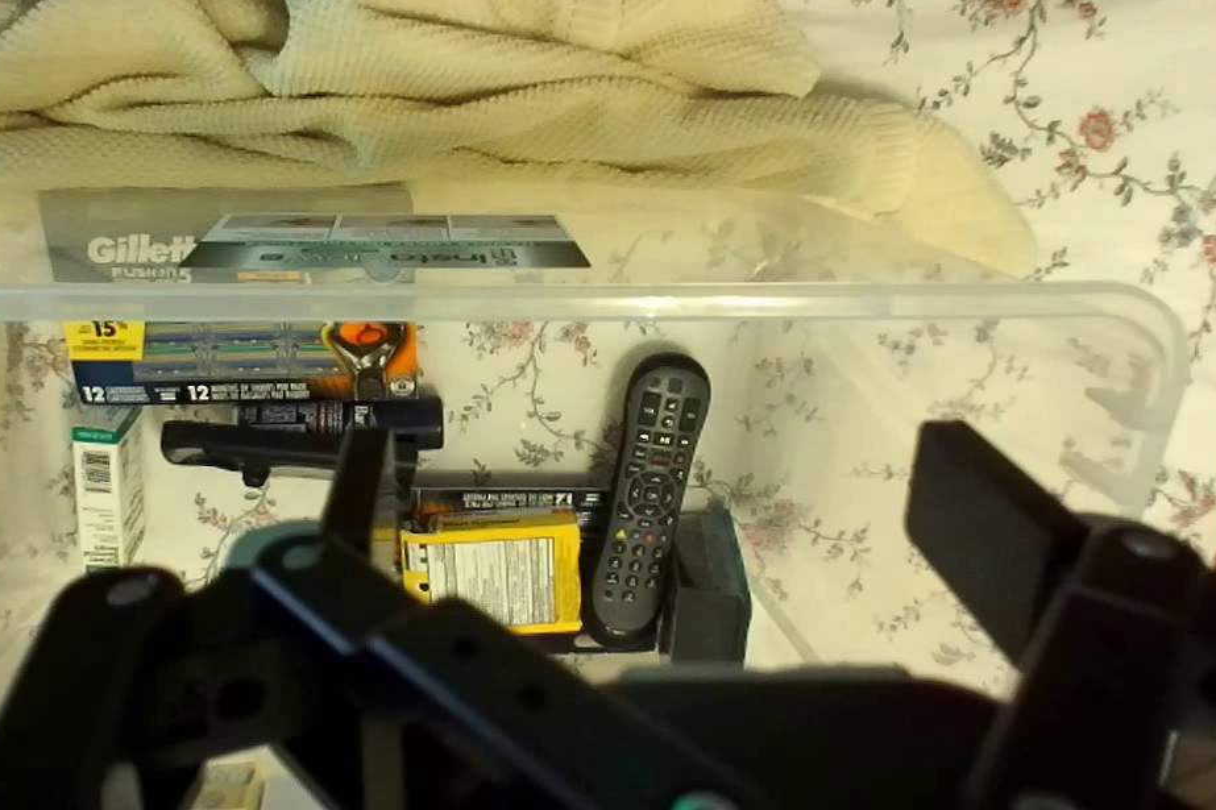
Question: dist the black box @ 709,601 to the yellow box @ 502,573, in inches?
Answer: 4.9in

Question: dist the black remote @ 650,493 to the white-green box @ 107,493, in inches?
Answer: 12.8in

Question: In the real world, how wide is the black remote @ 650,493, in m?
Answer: 0.042m

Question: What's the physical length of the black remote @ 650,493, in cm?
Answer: 19.1cm

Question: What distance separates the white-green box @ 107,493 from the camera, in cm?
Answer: 58.0cm

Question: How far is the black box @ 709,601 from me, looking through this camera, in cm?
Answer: 55.9cm

